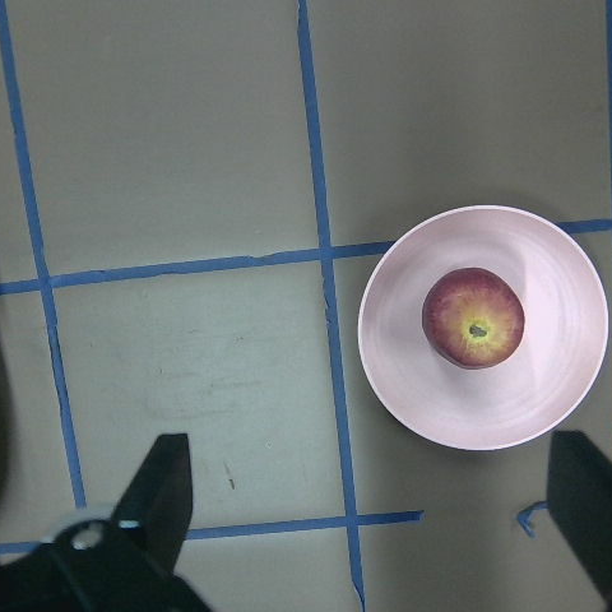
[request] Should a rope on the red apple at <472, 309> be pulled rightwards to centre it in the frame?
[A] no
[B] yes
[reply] A
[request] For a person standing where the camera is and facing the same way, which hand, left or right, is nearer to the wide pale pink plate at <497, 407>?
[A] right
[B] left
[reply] A
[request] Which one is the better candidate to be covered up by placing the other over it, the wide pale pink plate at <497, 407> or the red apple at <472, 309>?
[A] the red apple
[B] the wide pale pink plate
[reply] A
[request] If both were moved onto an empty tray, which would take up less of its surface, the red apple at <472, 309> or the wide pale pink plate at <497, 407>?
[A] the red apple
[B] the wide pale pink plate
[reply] A
